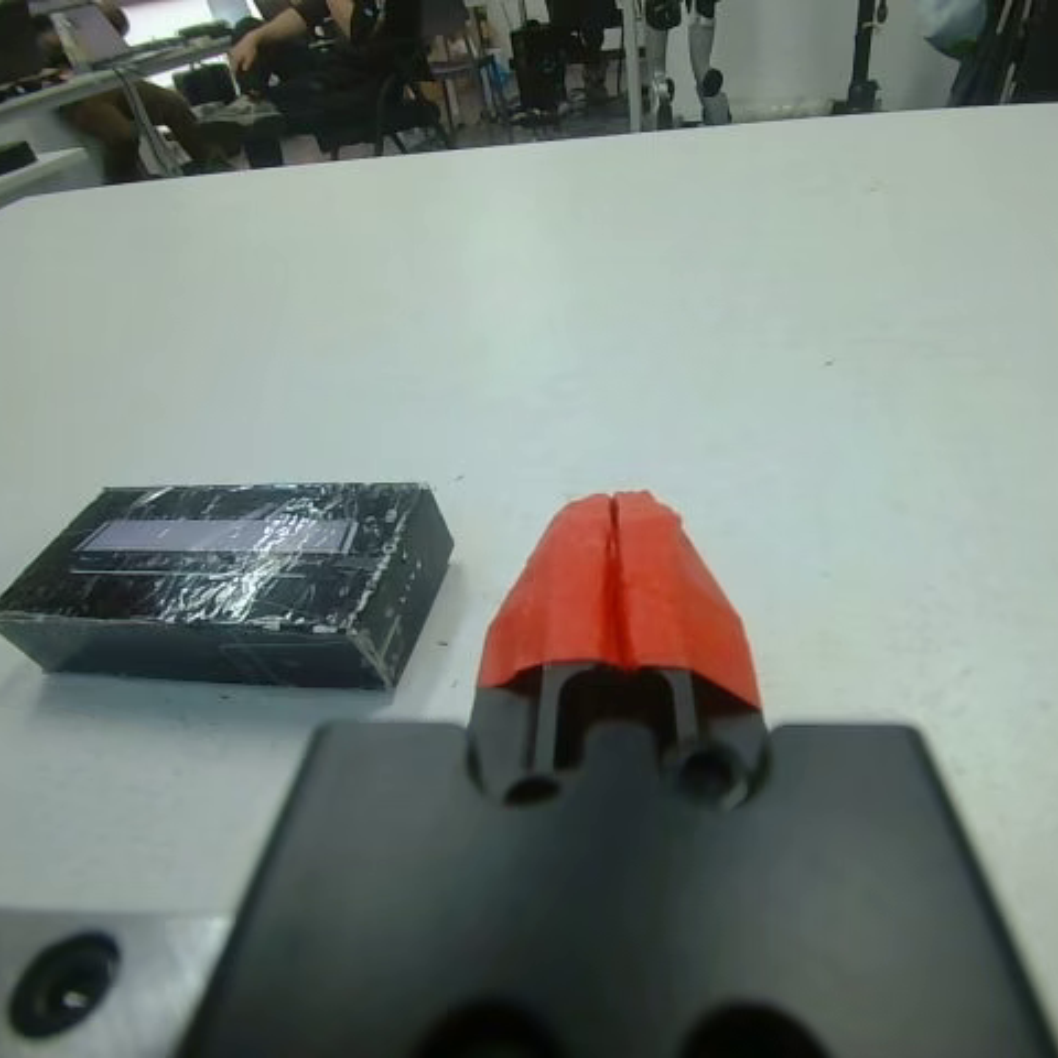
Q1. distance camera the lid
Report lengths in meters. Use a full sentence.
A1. The depth at the lid is 0.172 m.

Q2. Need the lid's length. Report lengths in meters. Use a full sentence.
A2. From one end to the other, the lid is roughly 0.117 m.

